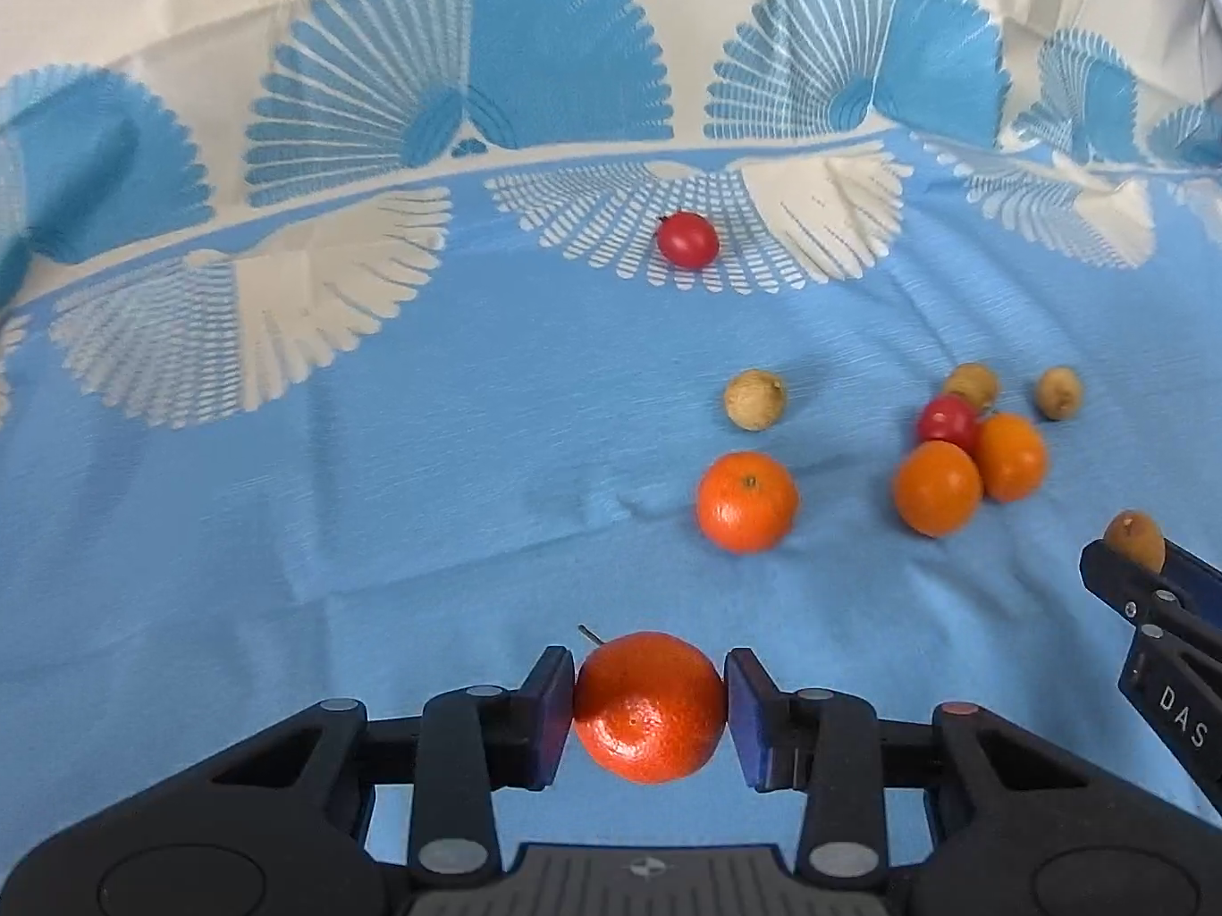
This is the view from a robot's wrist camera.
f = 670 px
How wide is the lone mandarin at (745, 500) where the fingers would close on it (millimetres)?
36mm
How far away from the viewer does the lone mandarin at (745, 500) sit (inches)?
9.2in
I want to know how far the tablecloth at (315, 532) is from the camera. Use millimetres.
241mm
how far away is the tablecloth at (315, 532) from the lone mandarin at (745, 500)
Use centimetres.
16.8cm
